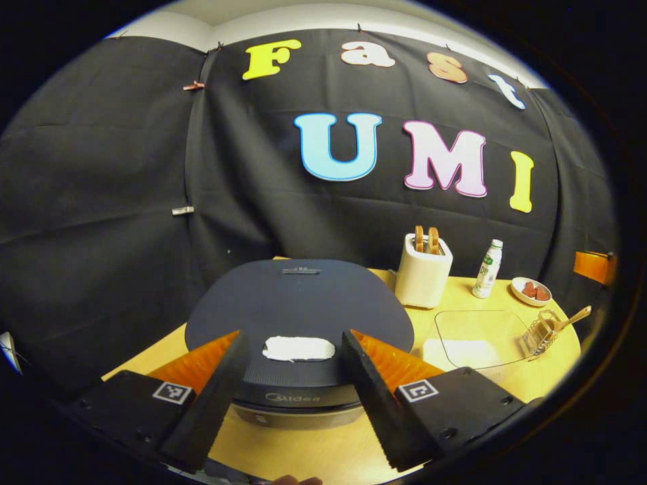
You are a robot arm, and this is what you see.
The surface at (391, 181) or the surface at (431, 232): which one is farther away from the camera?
The surface at (391, 181).
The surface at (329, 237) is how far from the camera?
About 32.2 inches.
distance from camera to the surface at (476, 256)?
About 28.9 inches.
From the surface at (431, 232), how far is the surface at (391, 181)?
About 11.3 inches.
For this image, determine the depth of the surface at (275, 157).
About 29.6 inches.
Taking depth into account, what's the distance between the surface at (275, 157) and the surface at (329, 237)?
About 16.1 inches.
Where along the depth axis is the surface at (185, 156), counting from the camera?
About 28.7 inches.
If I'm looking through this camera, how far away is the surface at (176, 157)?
About 26.8 inches.
